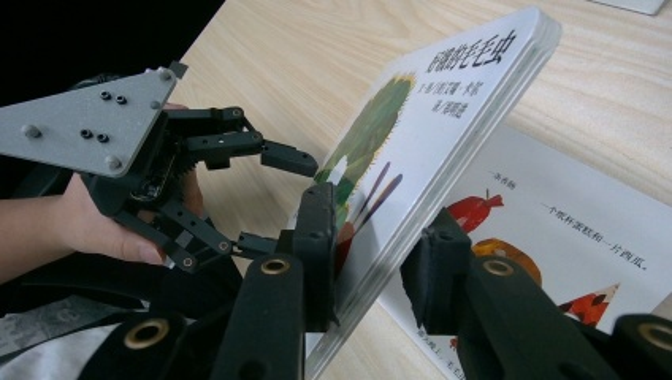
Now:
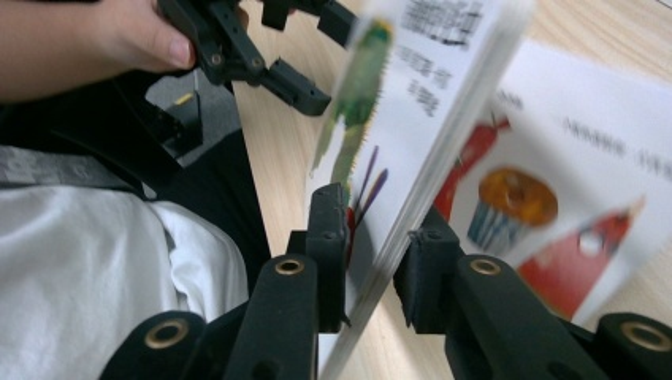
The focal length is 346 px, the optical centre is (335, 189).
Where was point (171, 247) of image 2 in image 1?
hidden
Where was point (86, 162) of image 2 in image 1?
[68, 303]
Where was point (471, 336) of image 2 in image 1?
on the gripper
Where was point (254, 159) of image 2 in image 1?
hidden
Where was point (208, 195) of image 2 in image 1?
[201, 293]
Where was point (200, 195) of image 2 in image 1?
[193, 296]
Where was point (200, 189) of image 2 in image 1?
[192, 289]
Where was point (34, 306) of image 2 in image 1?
out of view
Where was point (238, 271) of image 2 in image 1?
hidden
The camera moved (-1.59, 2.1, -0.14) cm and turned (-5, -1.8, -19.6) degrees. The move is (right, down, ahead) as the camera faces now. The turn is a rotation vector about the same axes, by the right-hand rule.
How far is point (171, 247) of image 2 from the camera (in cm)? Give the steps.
Match in image 1: hidden, so can't triangulate
Depth: about 32.0 cm
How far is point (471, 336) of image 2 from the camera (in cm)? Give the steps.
Match in image 1: it moves with the camera, so can't triangulate
Depth: about 6.5 cm
